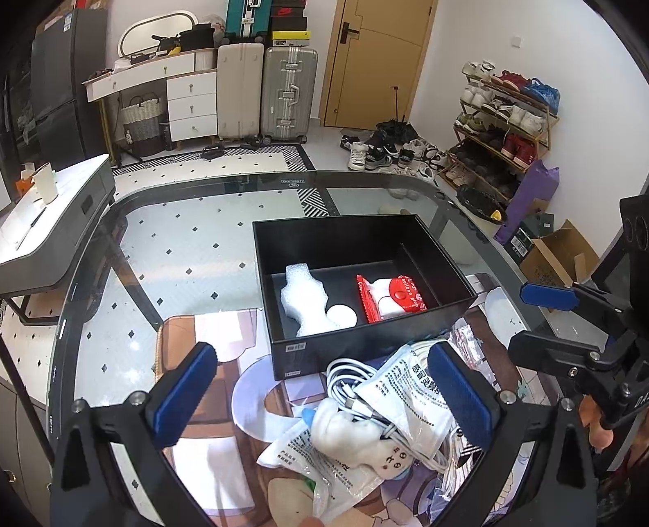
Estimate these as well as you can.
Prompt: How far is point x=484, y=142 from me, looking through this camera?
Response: The depth is 1.23 metres.

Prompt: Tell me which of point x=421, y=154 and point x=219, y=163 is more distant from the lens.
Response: Point x=421, y=154 is more distant.

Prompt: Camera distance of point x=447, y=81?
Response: About 1.55 metres.

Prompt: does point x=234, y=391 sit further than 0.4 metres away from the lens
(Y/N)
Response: N.

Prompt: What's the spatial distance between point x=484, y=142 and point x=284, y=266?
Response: Around 1.64 metres, point to point.

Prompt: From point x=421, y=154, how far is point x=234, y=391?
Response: ~2.06 metres

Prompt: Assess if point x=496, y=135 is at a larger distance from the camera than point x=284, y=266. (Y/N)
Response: Y.

